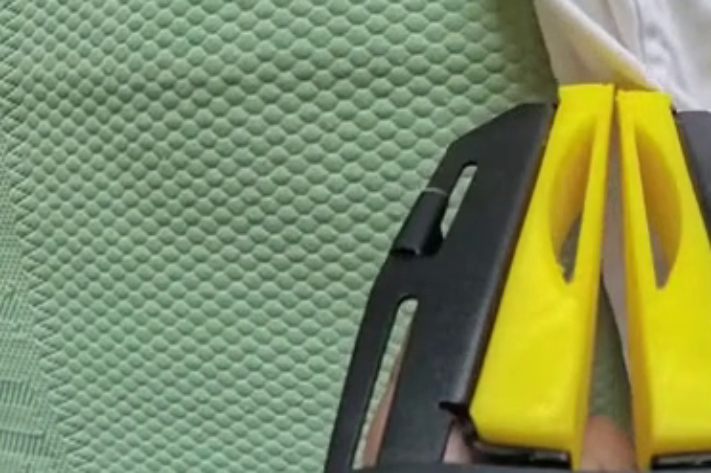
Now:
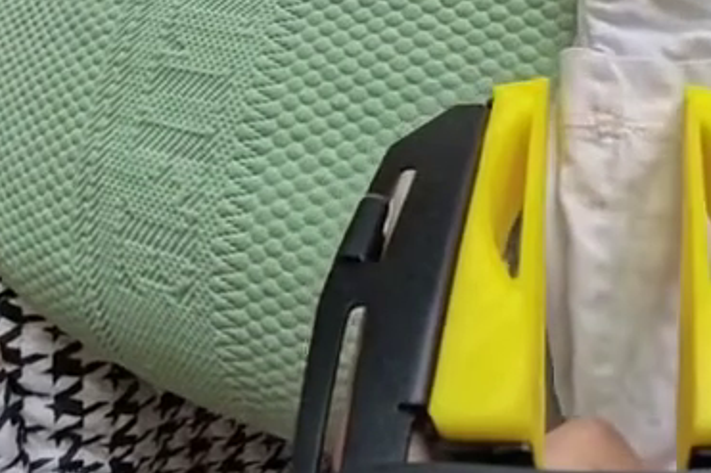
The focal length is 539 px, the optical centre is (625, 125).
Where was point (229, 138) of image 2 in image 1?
[56, 437]
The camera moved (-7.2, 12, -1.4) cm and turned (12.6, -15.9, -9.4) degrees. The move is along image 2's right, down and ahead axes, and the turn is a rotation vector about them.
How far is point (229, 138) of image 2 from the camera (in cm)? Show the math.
Same point in image 1: (56, 437)
Lens distortion: too large to triangulate
Estimated depth ≈ 17.5 cm
